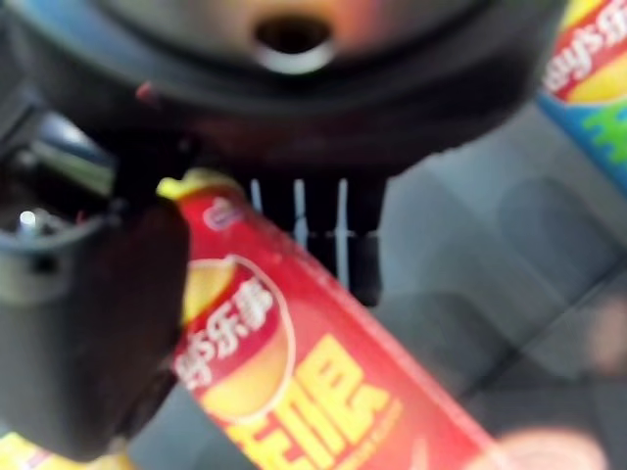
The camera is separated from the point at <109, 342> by 6.0cm.
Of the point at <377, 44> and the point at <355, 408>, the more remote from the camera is the point at <355, 408>.
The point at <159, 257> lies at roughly 6.5cm from the camera.
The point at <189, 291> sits 8.0cm from the camera.
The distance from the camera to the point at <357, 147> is 6.4cm.
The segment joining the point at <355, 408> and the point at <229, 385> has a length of 3.4cm.
